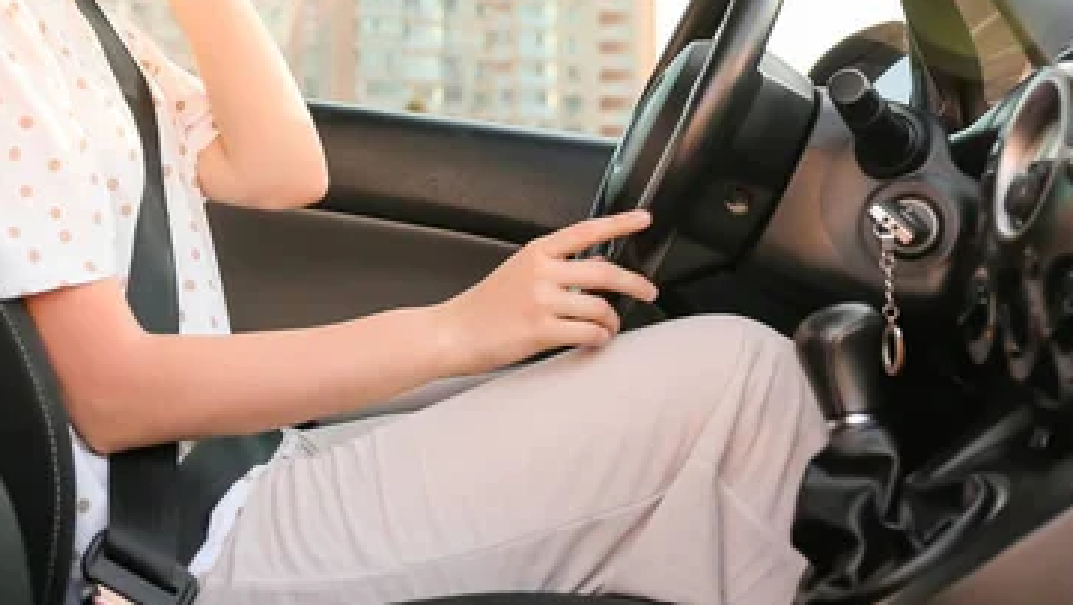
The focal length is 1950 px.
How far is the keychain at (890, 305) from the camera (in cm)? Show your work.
Opposite edges: (884, 205), (898, 375)
Actual size ~ 12.1 cm
Apparent size = sqrt((898 - 884)**2 + (375 - 205)**2) = 171 px
Distance = focal length * actual size / apparent size = 1950 * 12.1 / 171 = 138.0 cm
